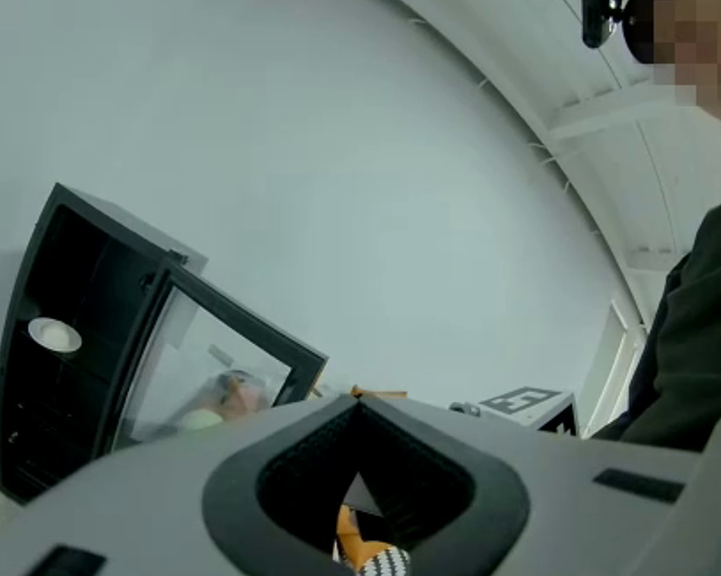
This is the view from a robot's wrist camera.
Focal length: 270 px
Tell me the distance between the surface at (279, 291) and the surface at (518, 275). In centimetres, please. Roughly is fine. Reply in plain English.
The straight-line distance between the surface at (279, 291) and the surface at (518, 275) is 145 cm.
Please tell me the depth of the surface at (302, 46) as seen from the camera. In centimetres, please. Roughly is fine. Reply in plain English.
From where the picture was taken, the surface at (302, 46) is about 96 cm away.
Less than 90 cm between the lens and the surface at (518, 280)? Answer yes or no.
no
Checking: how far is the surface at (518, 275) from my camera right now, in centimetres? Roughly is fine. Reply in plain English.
Along the camera's viewing axis, the surface at (518, 275) is 159 cm out.
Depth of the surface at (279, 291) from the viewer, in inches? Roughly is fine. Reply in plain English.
The estimated depth of the surface at (279, 291) from the camera is 42 in.
